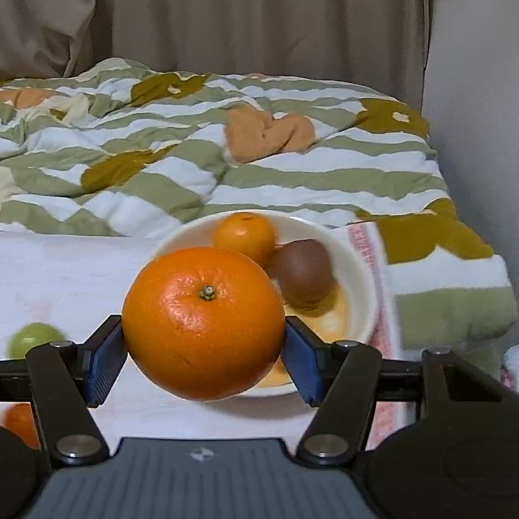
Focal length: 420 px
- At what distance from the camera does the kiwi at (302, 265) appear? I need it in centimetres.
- It's 34.0 cm away.
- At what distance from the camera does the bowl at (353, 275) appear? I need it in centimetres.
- It's 34.8 cm away.
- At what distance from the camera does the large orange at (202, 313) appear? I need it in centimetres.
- It's 11.6 cm away.
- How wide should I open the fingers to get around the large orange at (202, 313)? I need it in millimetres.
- Roughly 49 mm.
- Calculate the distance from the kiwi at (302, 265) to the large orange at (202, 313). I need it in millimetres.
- About 239 mm.
